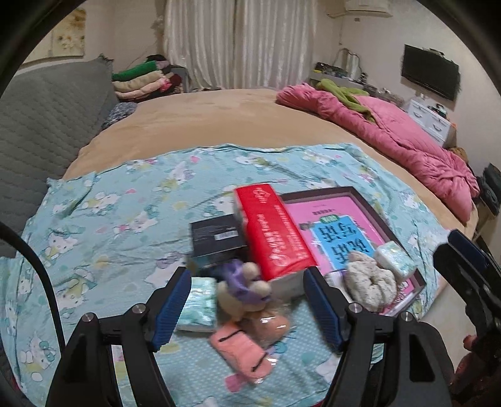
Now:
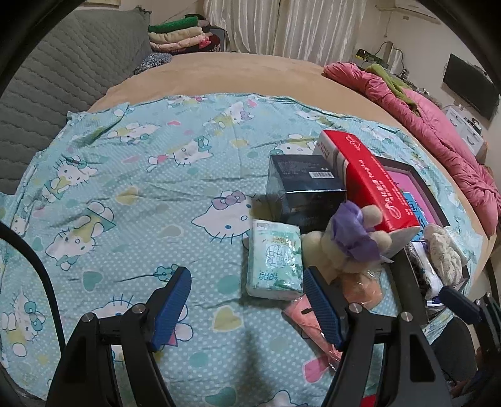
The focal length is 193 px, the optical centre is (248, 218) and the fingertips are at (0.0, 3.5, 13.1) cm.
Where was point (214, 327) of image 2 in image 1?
[161, 351]
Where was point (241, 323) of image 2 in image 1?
[180, 348]
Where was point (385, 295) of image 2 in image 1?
[301, 325]
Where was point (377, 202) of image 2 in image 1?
[263, 255]
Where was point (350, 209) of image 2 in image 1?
[230, 269]
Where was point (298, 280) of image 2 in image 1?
[209, 319]
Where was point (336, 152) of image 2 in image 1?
[240, 211]
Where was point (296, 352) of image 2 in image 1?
[217, 369]
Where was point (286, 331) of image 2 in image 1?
[210, 353]
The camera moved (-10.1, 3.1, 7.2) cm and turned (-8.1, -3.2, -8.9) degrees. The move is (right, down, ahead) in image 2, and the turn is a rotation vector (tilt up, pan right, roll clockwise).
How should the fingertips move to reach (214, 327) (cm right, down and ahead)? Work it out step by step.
Match in image 1: (161, 351)
Lens distortion: too large to triangulate
Depth ≈ 15.6 cm
Right of the camera ≈ -3.2 cm
Down from the camera ≈ 10.1 cm
From the fingertips = (right, down, depth) - fingertips = (-3.2, 10.1, 15.6) - (0.0, 3.5, 13.1) = (-3.2, 6.6, 2.5) cm
Is that point where the fingertips would close? no
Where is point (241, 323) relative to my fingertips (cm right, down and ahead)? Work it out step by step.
Match in image 1: (180, 348)
Lens distortion: too large to triangulate
Depth ≈ 16.5 cm
Right of the camera ≈ -0.7 cm
Down from the camera ≈ 10.0 cm
From the fingertips = (right, down, depth) - fingertips = (-0.7, 10.0, 16.5) - (0.0, 3.5, 13.1) = (-0.7, 6.5, 3.4) cm
Is that point where the fingertips would close? no
